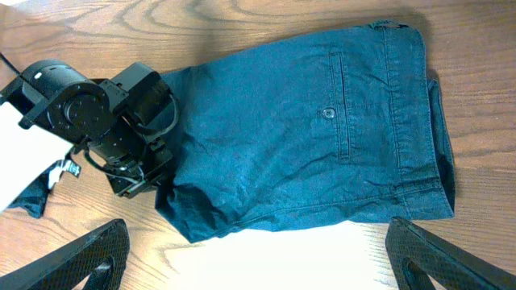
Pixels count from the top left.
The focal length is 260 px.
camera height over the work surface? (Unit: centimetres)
38.7 centimetres
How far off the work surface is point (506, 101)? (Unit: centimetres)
0.0 centimetres
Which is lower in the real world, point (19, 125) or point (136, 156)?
point (136, 156)
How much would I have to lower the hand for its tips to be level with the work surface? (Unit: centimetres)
30.0 centimetres
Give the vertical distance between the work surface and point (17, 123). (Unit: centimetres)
25.9 centimetres
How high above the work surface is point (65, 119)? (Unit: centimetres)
22.8 centimetres
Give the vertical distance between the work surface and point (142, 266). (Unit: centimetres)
0.0 centimetres
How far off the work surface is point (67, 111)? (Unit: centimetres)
23.1 centimetres
